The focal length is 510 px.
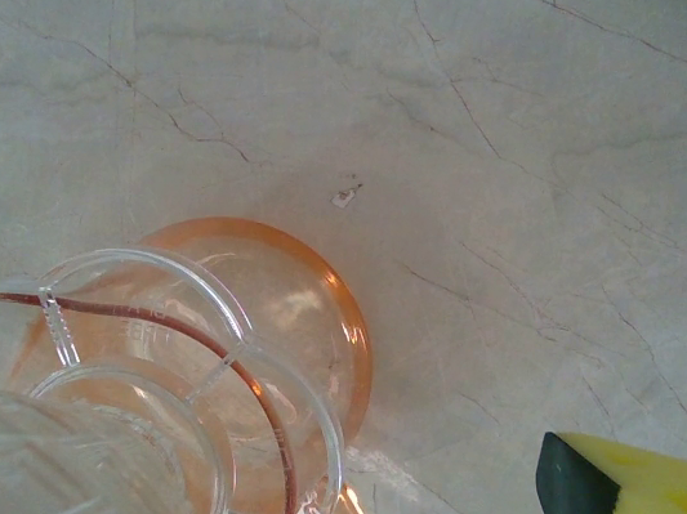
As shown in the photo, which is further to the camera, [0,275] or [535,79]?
[0,275]

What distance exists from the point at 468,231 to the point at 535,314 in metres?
0.038

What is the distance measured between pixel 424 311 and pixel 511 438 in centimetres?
5.8

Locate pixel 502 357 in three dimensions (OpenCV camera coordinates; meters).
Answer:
(0.057, 0.036, 0.184)

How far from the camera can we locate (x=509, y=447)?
18.8 centimetres

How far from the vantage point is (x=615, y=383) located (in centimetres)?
18.2

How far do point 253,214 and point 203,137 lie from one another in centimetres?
3.3

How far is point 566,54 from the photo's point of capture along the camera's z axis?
0.170 m

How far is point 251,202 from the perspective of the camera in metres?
0.184

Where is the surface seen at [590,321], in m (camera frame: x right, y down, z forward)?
(0.087, 0.023, 0.180)

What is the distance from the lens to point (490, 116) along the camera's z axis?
0.572 ft

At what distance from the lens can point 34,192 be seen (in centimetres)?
18.9

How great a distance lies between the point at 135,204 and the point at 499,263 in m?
0.135

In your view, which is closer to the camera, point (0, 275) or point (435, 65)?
point (435, 65)

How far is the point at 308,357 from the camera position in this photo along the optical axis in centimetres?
18.9

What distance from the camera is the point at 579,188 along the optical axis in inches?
6.89

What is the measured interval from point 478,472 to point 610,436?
0.160 ft

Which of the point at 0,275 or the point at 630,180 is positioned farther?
the point at 0,275

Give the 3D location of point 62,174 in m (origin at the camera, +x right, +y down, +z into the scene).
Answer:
(-0.107, -0.031, 0.188)

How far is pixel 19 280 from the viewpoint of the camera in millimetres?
194

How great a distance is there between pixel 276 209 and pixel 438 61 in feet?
0.247
